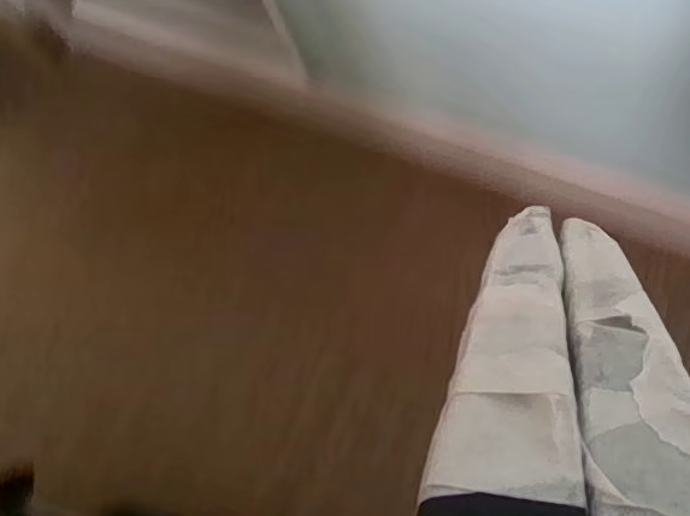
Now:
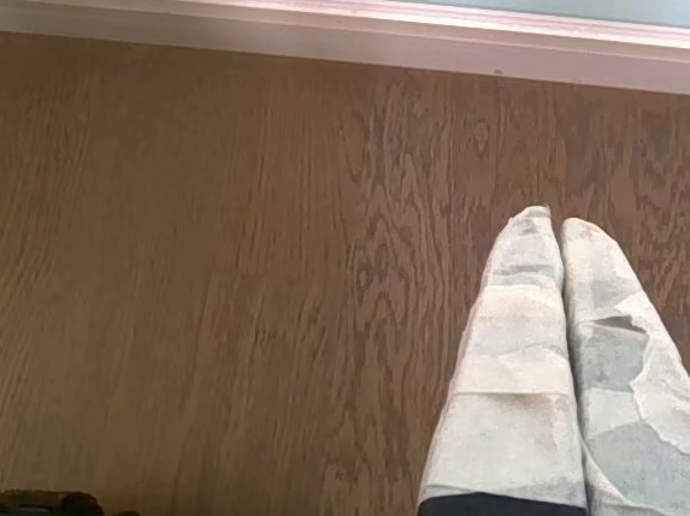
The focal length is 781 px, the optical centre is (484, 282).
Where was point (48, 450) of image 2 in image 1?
[154, 467]
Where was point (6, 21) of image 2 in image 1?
[209, 83]
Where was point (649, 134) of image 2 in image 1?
out of view
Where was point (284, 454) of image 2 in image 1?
out of view
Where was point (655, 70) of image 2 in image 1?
out of view
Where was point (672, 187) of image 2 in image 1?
out of view
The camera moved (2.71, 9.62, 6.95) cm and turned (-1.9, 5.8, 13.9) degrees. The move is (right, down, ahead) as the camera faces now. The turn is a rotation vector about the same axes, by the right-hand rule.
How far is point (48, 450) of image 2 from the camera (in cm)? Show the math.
Same point in image 1: (154, 467)
Lens distortion: small
With the camera's turn undone = (154, 467) rotated by (1.9, -5.8, -13.9) degrees = (115, 534)
Shift in y = 534 - 450 = 84 px
Pixels from centre = 534 - 282 = 252 px
Depth = (focal length × move down - pixels from centre × move ahead) / shift = (781 × 9.62 - 252 × 6.95) / 84 = (7513.22 - 1751.4) / 84 = 5761.82 / 84 = 68.6 cm
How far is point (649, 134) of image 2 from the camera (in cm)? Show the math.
Same point in image 1: out of view, so can't triangulate
Depth by eye ≈ 75.7 cm
